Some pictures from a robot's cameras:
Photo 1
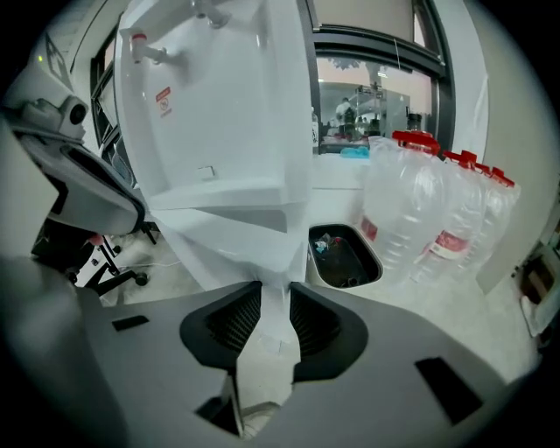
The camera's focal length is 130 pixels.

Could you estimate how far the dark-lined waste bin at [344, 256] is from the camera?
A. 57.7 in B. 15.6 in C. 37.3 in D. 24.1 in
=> B.
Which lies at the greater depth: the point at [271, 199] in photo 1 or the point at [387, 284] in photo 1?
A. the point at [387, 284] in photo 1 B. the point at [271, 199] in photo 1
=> A.
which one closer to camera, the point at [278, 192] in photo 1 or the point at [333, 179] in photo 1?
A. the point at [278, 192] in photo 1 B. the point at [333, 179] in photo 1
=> A.
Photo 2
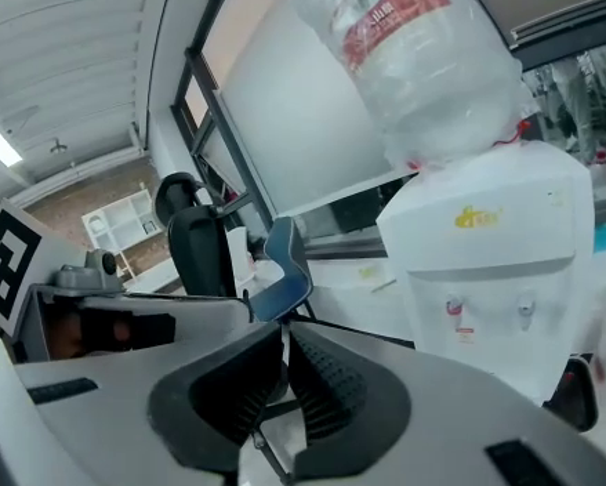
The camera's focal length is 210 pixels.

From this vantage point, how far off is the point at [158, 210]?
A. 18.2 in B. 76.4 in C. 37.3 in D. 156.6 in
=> A.
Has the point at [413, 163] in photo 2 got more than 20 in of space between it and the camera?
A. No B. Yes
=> A.
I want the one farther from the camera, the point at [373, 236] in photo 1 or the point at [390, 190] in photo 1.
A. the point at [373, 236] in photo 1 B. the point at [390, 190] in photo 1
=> A.
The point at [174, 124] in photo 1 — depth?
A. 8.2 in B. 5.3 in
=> B.
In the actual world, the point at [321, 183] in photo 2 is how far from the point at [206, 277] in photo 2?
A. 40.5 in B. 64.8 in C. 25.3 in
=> A.
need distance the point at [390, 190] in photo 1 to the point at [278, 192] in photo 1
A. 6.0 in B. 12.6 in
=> B.
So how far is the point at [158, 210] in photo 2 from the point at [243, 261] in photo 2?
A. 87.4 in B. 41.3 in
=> B.
